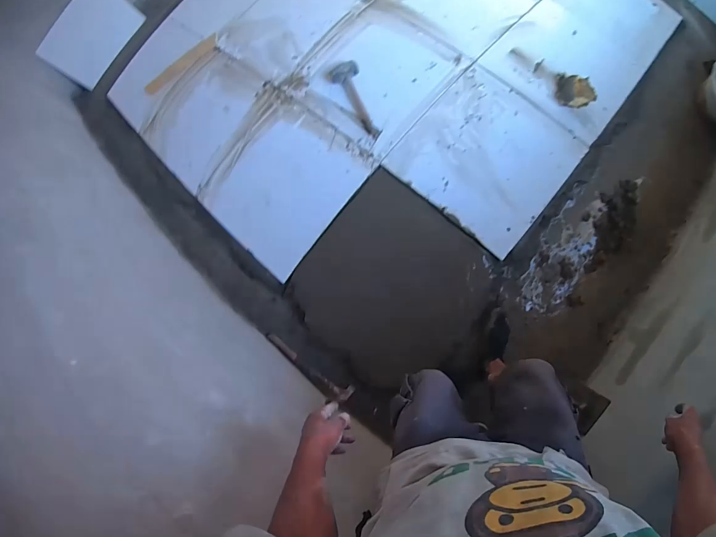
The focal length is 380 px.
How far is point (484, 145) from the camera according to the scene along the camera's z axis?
3.730 feet

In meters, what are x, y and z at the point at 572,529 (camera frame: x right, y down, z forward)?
(0.134, 0.178, 0.179)

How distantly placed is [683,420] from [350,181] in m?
1.107

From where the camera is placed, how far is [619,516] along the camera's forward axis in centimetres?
18.1

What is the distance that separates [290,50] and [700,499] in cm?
169.7

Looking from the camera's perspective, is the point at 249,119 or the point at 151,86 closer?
the point at 249,119

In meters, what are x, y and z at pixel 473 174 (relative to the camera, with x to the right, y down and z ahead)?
(0.363, -0.303, 1.151)

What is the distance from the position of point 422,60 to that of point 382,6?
1.109 ft

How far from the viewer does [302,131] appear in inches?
49.47

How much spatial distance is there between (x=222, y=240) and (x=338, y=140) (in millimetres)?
550

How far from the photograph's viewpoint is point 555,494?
232 mm

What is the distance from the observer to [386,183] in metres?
1.200

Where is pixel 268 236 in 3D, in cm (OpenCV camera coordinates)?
(-30.9, -10.9, 127.7)

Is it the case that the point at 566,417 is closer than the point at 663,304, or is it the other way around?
the point at 566,417

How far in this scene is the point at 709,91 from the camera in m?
0.865

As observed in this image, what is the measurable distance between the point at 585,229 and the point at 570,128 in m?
0.358

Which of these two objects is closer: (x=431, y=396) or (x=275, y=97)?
(x=431, y=396)

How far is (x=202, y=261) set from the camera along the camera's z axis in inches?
52.54

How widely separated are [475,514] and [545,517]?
0.057m

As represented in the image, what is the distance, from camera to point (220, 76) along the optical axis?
1367 millimetres

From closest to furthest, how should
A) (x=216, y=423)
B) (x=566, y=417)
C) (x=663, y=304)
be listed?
(x=566, y=417)
(x=216, y=423)
(x=663, y=304)

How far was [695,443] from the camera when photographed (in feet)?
1.120

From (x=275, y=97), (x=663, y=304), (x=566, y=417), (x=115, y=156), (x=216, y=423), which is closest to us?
(x=566, y=417)
